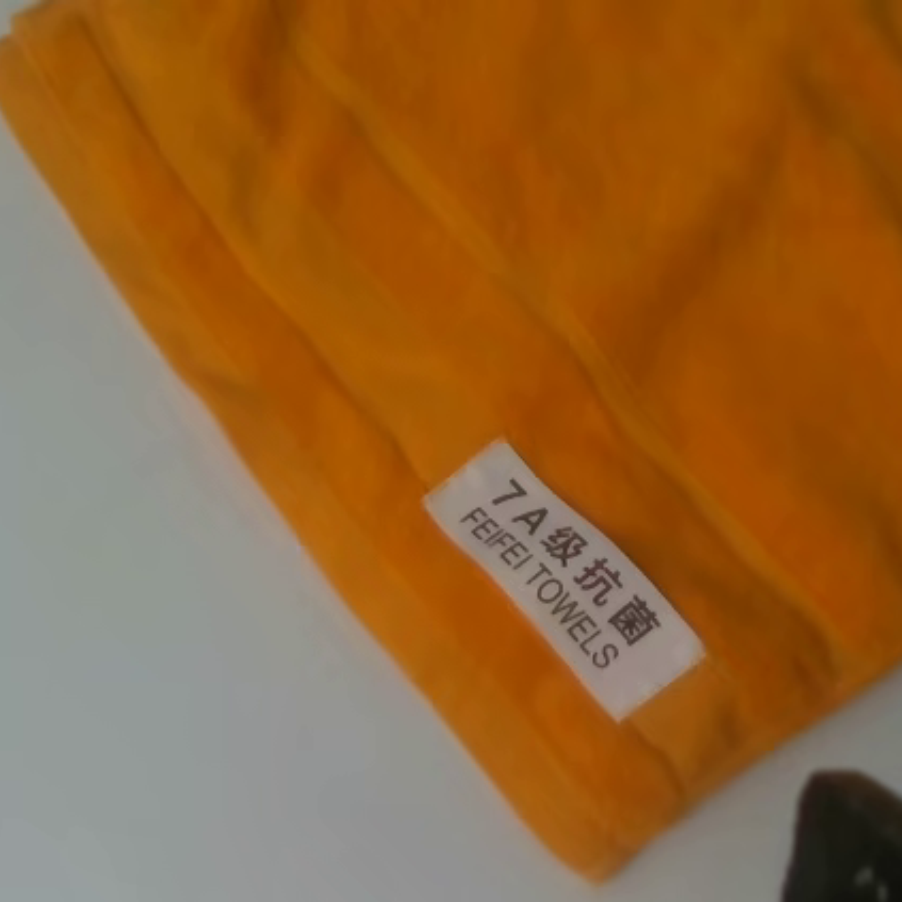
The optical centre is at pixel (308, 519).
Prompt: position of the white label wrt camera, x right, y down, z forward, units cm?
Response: (6.7, 1.5, 34.1)

